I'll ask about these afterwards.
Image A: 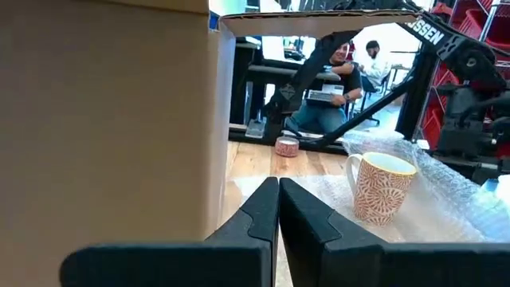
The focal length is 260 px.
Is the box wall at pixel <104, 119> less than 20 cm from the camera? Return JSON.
{"value": true}
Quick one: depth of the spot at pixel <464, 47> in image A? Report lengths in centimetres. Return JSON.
{"value_cm": 41.5}
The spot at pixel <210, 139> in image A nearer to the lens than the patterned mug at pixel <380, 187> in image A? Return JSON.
{"value": true}
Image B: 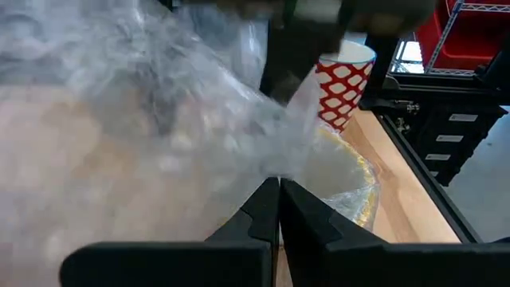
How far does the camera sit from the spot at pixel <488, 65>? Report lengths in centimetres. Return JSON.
{"value_cm": 43.0}
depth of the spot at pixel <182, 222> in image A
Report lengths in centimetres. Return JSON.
{"value_cm": 17.1}
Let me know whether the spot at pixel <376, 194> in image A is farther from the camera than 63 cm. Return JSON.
{"value": false}
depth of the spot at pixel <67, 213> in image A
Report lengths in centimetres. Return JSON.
{"value_cm": 16.5}
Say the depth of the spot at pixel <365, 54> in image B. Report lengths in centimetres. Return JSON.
{"value_cm": 27.1}
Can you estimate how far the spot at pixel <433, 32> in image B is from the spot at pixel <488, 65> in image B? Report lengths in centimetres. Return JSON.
{"value_cm": 126.1}
